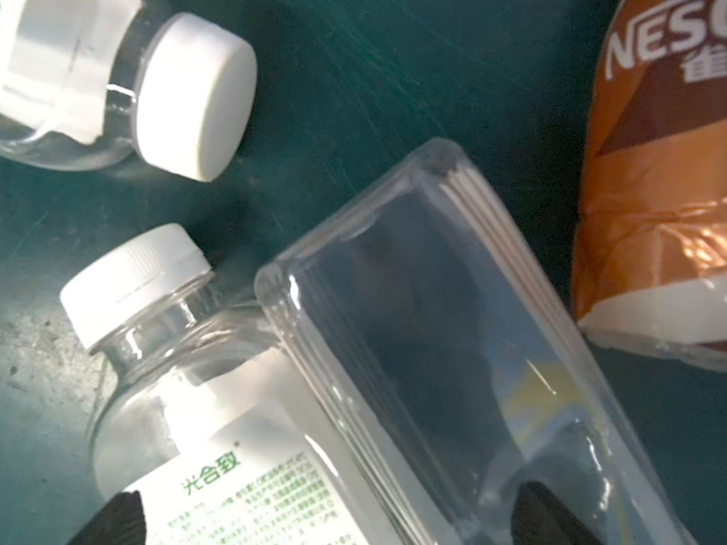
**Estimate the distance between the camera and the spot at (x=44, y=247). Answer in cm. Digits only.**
15.1

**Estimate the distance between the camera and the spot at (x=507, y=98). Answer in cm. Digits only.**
15.1

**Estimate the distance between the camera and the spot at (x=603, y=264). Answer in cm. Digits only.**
11.7

